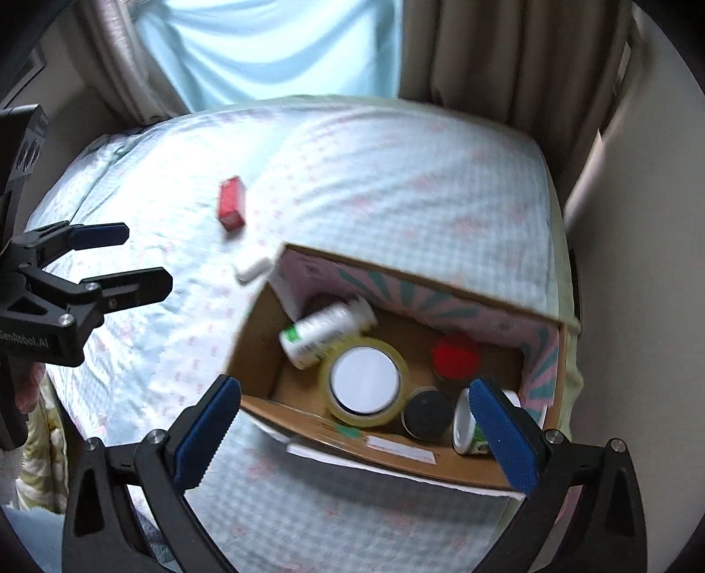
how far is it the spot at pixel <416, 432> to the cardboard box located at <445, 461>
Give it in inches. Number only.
1.8
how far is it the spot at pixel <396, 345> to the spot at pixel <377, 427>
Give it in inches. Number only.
3.9
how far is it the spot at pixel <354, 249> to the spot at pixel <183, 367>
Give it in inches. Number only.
12.1
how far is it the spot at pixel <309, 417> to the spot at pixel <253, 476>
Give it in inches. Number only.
4.7
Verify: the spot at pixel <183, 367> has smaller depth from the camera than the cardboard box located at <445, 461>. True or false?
False.
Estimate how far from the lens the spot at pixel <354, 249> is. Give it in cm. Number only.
38.1
